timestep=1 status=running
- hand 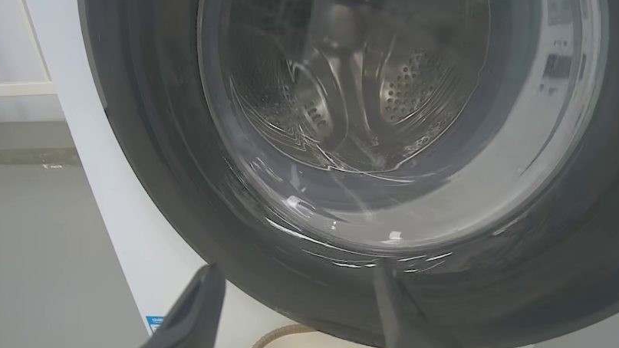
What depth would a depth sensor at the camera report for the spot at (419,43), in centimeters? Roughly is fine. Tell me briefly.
It's 39 cm away.

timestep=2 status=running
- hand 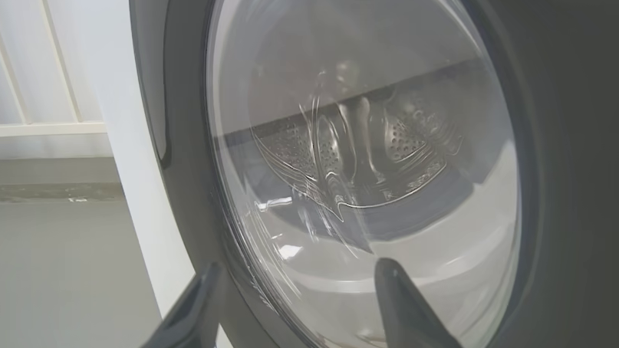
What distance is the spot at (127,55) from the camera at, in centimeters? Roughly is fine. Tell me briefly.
Its depth is about 39 cm.

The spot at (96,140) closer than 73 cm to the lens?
Nope.

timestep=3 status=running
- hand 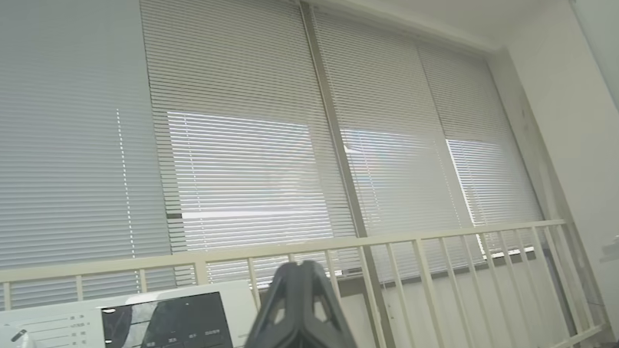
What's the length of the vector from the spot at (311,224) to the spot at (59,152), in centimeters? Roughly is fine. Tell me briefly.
Approximately 96 cm.

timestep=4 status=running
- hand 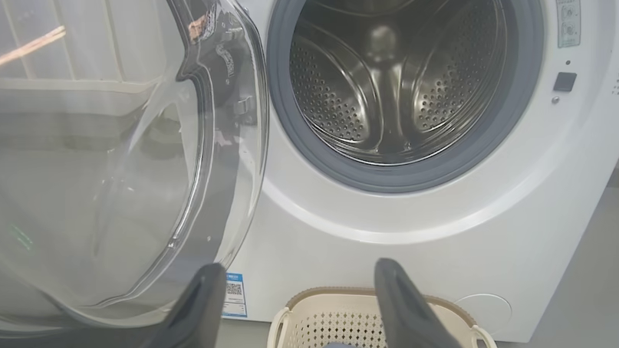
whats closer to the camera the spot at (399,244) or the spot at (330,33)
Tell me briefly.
The spot at (399,244) is closer to the camera.

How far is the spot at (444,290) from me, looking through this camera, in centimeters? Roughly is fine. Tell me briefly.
I'd estimate 60 cm.

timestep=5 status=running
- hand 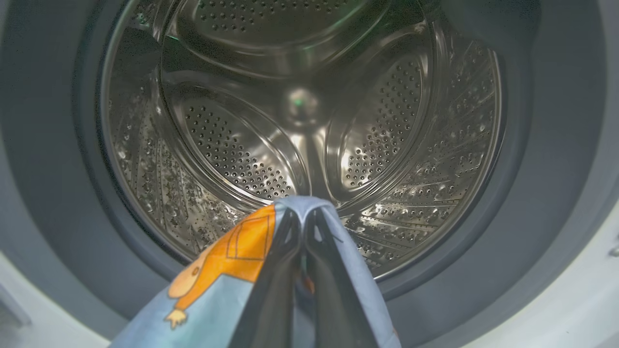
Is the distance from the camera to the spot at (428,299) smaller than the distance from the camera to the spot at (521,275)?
Nope.

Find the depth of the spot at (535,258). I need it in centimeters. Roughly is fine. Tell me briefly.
Approximately 14 cm.

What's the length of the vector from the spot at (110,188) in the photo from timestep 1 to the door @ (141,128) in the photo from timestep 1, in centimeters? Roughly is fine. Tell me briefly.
They're about 11 cm apart.

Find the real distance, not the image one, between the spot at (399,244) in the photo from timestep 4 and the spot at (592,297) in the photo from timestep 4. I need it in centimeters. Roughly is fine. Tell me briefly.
Roughly 51 cm.

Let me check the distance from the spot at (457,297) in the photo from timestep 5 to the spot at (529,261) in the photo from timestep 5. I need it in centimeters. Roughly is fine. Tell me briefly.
Somewhere around 6 cm.

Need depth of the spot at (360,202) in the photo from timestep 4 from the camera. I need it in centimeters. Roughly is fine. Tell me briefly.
Looks like 56 cm.

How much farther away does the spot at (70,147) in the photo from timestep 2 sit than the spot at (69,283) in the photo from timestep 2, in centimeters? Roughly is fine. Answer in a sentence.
The spot at (70,147) in the photo from timestep 2 sits 48 cm further back.

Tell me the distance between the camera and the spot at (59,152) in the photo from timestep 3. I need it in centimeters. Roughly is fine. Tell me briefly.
Roughly 124 cm.

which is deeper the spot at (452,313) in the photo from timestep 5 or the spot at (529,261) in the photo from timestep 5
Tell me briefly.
the spot at (452,313) in the photo from timestep 5

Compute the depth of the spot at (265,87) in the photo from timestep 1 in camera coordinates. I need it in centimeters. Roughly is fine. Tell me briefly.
Estimated at 40 cm.

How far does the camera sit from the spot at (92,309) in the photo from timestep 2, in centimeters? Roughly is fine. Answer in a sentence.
The camera is 79 cm from the spot at (92,309) in the photo from timestep 2.

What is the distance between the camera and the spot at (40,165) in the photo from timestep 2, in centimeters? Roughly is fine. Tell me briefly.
Looks like 132 cm.

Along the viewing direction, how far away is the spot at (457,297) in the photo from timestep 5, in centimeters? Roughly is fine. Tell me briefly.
About 17 cm.

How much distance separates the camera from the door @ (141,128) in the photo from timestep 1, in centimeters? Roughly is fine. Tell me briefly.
About 35 cm from the camera.

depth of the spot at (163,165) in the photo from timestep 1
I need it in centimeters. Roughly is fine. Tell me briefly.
Its depth is about 37 cm.

